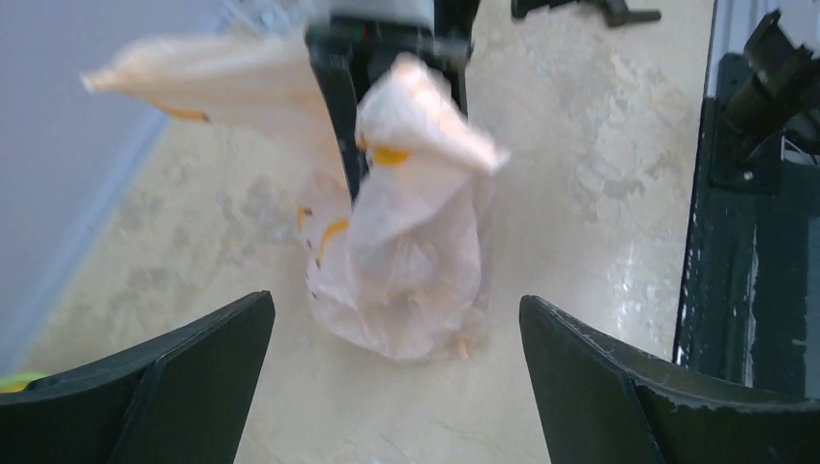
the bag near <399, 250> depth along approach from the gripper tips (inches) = 2.9
